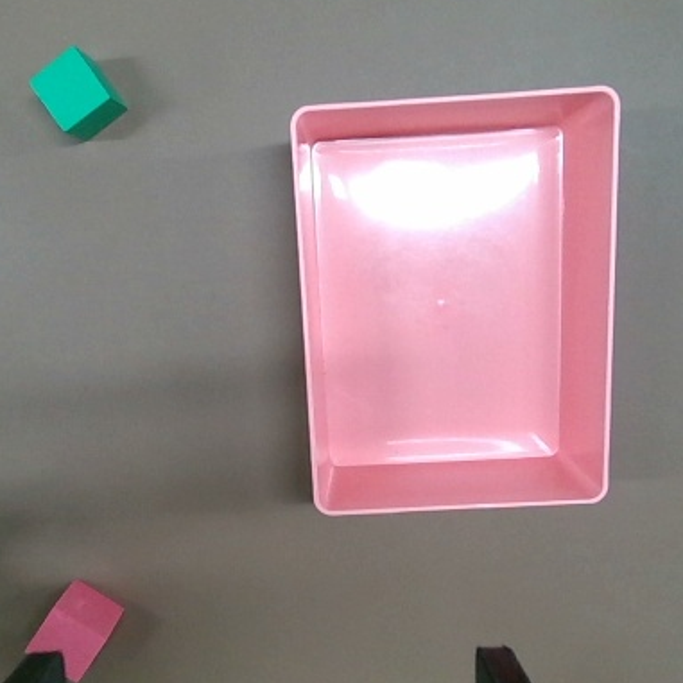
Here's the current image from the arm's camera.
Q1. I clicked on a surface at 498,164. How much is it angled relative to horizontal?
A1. around 1 deg

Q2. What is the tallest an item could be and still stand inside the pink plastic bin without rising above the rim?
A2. around 94 mm

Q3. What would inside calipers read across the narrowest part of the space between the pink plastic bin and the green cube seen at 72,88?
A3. around 147 mm

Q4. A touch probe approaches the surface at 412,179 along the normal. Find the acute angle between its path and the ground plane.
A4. around 90 deg

